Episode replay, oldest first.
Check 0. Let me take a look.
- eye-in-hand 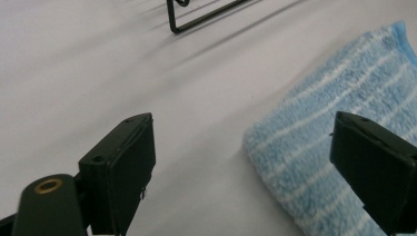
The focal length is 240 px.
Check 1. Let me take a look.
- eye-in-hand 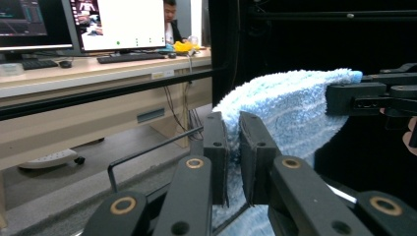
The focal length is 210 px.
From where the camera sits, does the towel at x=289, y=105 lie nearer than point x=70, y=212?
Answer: Yes.
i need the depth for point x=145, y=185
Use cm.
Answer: Around 139.8 cm.
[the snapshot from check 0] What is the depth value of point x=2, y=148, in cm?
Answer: Around 14.3 cm.
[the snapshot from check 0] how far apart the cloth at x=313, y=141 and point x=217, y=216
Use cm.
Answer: Around 7.1 cm.
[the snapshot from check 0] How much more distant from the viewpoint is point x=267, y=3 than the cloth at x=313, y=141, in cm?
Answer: Around 6.3 cm.
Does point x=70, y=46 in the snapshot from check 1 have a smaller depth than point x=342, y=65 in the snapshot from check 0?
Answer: No.
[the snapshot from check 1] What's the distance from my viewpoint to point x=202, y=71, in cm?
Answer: Around 129.6 cm.
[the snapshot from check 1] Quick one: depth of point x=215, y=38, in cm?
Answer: Around 131.4 cm.
